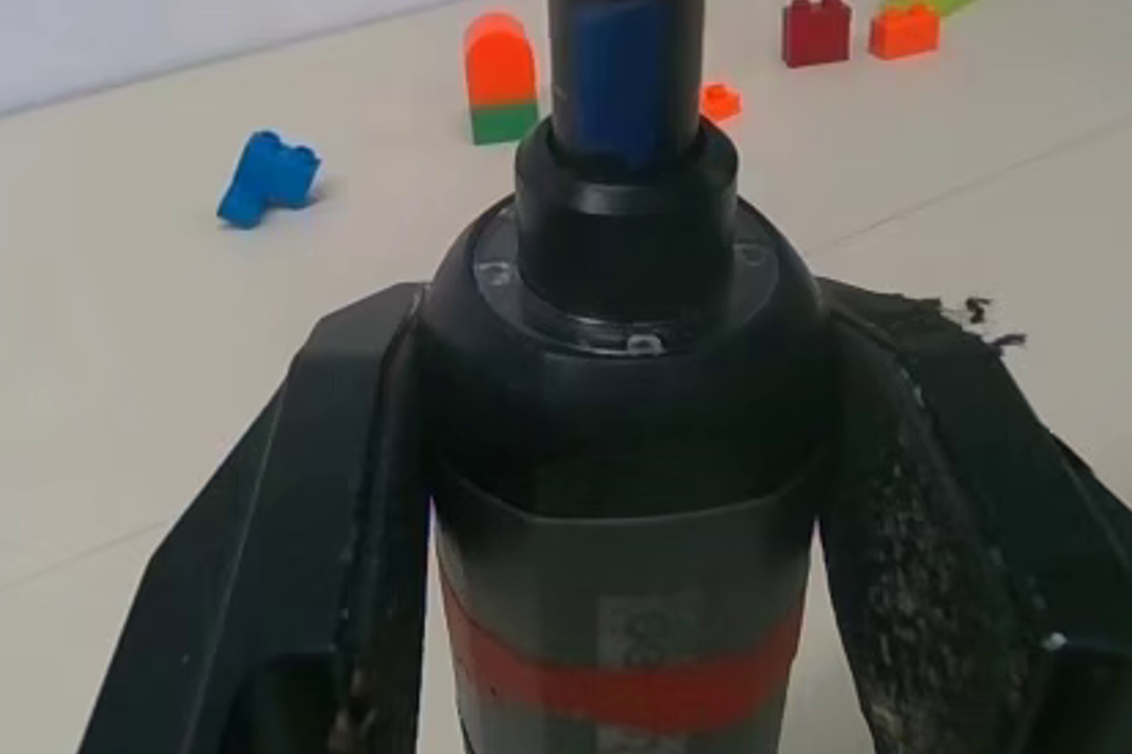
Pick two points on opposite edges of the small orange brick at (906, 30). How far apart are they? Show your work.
Real span ≈ 3.6 cm
Endpoints: (870, 38), (937, 25)
Apparent span = sqrt((937 - 870)^2 + (38 - 25)^2) = 68 px
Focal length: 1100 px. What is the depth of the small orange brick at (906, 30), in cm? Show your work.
Depth = focal length * real span / apparent span = 1100 * 3.6 / 68 = 58.2 cm
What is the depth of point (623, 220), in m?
0.076
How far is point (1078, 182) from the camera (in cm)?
42.5
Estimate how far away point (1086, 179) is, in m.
0.427
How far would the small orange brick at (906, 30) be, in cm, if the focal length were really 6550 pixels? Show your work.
Depth = focal length * real span / apparent span = 6550 * 3.6 / 68 = 346.8 cm
